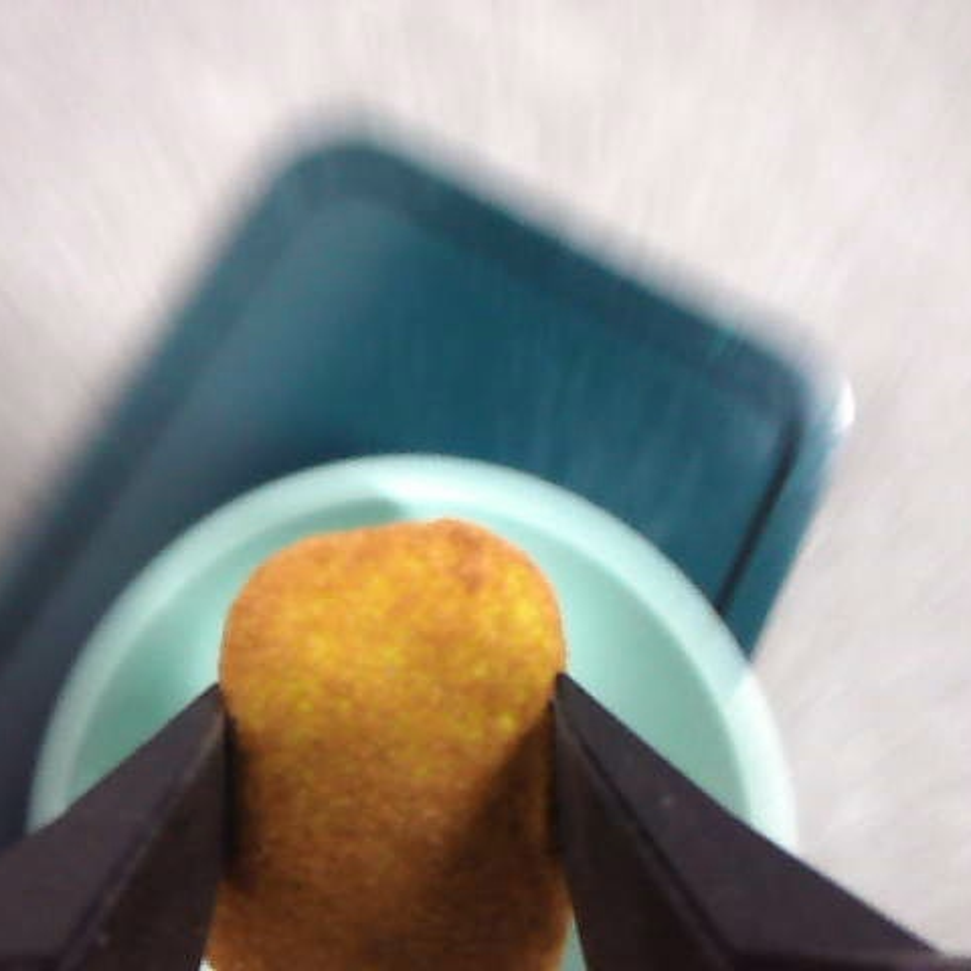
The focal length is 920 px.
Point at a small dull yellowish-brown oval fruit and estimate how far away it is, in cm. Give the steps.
Position in the image: (393, 656)
Opposite edges: (237, 745), (551, 745)
Span in the image = 551 - 237 = 314 px
Physical span ~ 3.7 cm
Distance from the camera = focal length * physical span / span in the image = 920 * 3.7 / 314 = 10.8 cm
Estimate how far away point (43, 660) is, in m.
0.210
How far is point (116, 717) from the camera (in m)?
0.158
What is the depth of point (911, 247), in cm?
25.9
